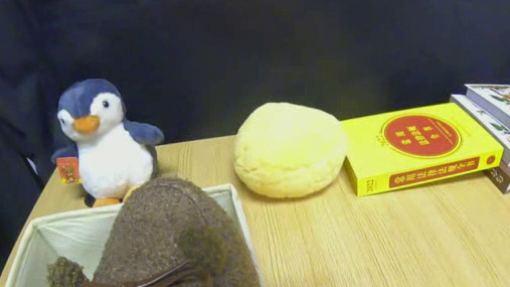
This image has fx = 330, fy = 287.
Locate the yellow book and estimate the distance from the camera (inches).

x=418, y=148, 18.6 in

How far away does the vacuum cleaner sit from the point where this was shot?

no vacuum cleaner in view

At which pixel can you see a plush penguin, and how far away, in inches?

x=105, y=143, 17.4 in

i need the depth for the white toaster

not in view

